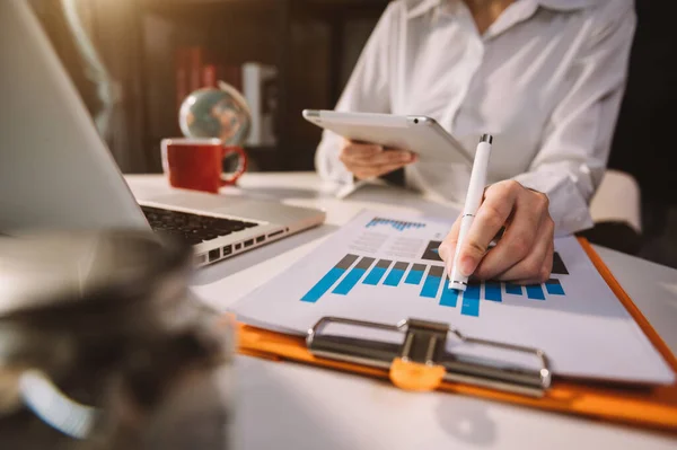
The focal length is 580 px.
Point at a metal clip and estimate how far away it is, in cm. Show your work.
Pixel: (434, 353)
Opposite edges: (308, 331), (550, 376)
Apparent span = √((550 − 308)² + (376 − 331)²) = 246 px
Real span ≈ 12.3 cm
Depth = focal length × real span / apparent span = 580 × 12.3 / 246 = 29.0 cm
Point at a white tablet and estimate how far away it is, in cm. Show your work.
Pixel: (394, 132)
Opposite edges: (304, 112), (471, 159)
Apparent span = √((471 − 304)² + (159 − 112)²) = 173 px
Real span ≈ 16.6 cm
Depth = focal length × real span / apparent span = 580 × 16.6 / 173 = 55.7 cm
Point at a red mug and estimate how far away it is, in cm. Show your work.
Pixel: (200, 164)
Opposite edges: (163, 159), (246, 168)
Apparent span = √((246 − 163)² + (168 − 159)²) = 83 px
Real span ≈ 9.7 cm
Depth = focal length × real span / apparent span = 580 × 9.7 / 83 = 67.8 cm
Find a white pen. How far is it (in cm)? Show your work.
Pixel: (471, 206)
Opposite edges: (454, 288), (486, 134)
Apparent span = √((486 − 454)² + (288 − 134)²) = 157 px
Real span ≈ 10.9 cm
Depth = focal length × real span / apparent span = 580 × 10.9 / 157 = 40.3 cm
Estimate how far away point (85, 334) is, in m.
0.19
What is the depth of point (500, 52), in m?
0.79
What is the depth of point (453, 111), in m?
0.78
